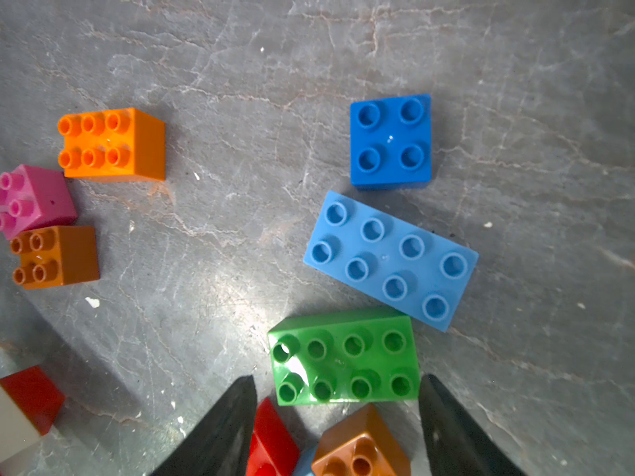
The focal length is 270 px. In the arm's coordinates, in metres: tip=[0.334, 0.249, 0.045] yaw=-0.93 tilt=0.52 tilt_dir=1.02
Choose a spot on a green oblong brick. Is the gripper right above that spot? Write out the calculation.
Green oblong brick: at (346, 359)
Spot straight below the gripper: (345, 369)
Gap right in the picture ~ 0.000 m
Gap up in the picture ~ 0.004 m
Picture right, in the arm's axes = (cos(yaw), sin(yaw)) = (cos(-0.93), sin(-0.93)) = (0.598, -0.802)
Picture up, in the arm's axes = (-sin(yaw), cos(yaw)) = (0.802, 0.598)
Move = gap right * picture right + gap up * picture up = 0.000 * (0.598, -0.802) + 0.004 * (0.802, 0.598) = (0.003, 0.002) m
Target = tip + move = (0.334, 0.249) + (0.003, 0.002) = (0.337, 0.251) m
Length of the move = sqrt(0.003**2 + 0.002**2) = 0.004 m
Lined up (within 0.02 m)? 0.004 < 0.02, so yes
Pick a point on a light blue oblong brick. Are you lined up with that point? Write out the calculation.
Light blue oblong brick: at (391, 260)
Spot straight below the gripper: (345, 369)
Gap right in the picture ~ 0.019 m
Gap up in the picture ~ 0.042 m
Picture right, in the arm's axes = (cos(yaw), sin(yaw)) = (cos(-0.93), sin(-0.93)) = (0.598, -0.802)
Picture up, in the arm's axes = (-sin(yaw), cos(yaw)) = (0.802, 0.598)
Move = gap right * picture right + gap up * picture up = 0.019 * (0.598, -0.802) + 0.042 * (0.802, 0.598) = (0.045, 0.010) m
Target = tip + move = (0.334, 0.249) + (0.045, 0.010) = (0.379, 0.259) m
Length of the move = sqrt(0.045**2 + 0.010**2) = 0.046 m
Lined up (within 0.02 m)? 0.046 >= 0.02, so no
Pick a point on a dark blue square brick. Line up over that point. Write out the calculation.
Dark blue square brick: at (391, 139)
Spot straight below the gripper: (345, 369)
Gap right in the picture ~ 0.018 m
Gap up in the picture ~ 0.086 m
Picture right, in the arm's axes = (cos(yaw), sin(yaw)) = (cos(-0.93), sin(-0.93)) = (0.598, -0.802)
Picture up, in the arm's axes = (-sin(yaw), cos(yaw)) = (0.802, 0.598)
Move = gap right * picture right + gap up * picture up = 0.018 * (0.598, -0.802) + 0.086 * (0.802, 0.598) = (0.080, 0.037) m
Target = tip + move = (0.334, 0.249) + (0.080, 0.037) = (0.414, 0.286) m
Length of the move = sqrt(0.080**2 + 0.037**2) = 0.088 m
Lined up before the move (within 0.02 m)? 0.088 >= 0.02, so no
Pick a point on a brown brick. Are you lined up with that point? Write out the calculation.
Brown brick: at (57, 255)
Spot straight below the gripper: (345, 369)
Gap right in the picture ~ -0.164 m
Gap up in the picture ~ 0.040 m
Picture right, in the arm's axes = (cos(yaw), sin(yaw)) = (cos(-0.93), sin(-0.93)) = (0.598, -0.802)
Picture up, in the arm's axes = (-sin(yaw), cos(yaw)) = (0.802, 0.598)
Move = gap right * picture right + gap up * picture up = -0.164 * (0.598, -0.802) + 0.040 * (0.802, 0.598) = (-0.066, 0.155) m
Target = tip + move = (0.334, 0.249) + (-0.066, 0.155) = (0.268, 0.404) m
Length of the move = sqrt((-0.066)**2 + 0.155**2) = 0.168 m
Lined up (within 0.02 m)? 0.168 >= 0.02, so no
